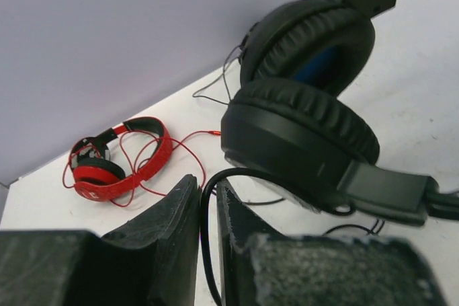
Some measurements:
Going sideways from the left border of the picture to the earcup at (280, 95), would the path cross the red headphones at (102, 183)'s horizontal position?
yes
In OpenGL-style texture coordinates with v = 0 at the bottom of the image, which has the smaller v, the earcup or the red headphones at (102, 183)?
the red headphones
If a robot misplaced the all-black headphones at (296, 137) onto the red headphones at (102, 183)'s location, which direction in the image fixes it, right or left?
right
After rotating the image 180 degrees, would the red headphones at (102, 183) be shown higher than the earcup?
yes
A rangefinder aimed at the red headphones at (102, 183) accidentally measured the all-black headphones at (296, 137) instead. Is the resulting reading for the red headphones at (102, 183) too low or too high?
too low
